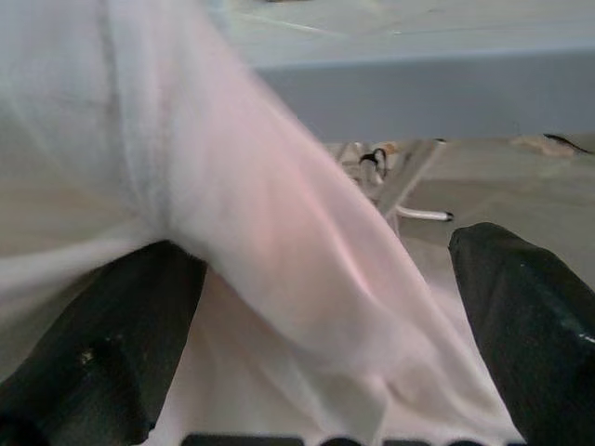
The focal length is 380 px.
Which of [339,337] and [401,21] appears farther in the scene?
[401,21]

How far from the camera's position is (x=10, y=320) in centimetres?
7.3

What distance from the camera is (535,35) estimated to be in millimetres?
164

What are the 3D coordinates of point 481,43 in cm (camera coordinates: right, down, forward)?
(8.2, -8.0, 16.5)

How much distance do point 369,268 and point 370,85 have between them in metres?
0.109

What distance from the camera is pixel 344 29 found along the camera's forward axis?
204 mm

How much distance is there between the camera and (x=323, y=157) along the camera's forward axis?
9.6 cm

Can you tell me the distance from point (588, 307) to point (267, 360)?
7.7cm

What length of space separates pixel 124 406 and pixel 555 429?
0.235 feet

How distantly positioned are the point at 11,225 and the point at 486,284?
0.329 feet

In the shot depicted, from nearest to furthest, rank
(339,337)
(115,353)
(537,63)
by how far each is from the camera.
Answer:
(115,353) → (339,337) → (537,63)

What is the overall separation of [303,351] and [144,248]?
0.146 feet

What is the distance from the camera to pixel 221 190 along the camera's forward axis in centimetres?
6.9

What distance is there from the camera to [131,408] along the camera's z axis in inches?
2.53

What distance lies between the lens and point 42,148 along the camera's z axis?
6.8 cm

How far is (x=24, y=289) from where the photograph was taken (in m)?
0.070

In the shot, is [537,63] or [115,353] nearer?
[115,353]

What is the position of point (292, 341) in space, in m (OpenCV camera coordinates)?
(-0.001, 0.027, 0.087)

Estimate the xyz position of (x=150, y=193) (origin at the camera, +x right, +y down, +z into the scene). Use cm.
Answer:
(-2.6, -0.5, 6.7)

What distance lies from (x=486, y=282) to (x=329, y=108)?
0.406 ft

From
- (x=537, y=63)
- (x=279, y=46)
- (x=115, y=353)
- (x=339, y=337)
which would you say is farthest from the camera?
(x=279, y=46)

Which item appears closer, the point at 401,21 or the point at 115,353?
the point at 115,353

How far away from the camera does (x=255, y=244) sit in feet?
0.246
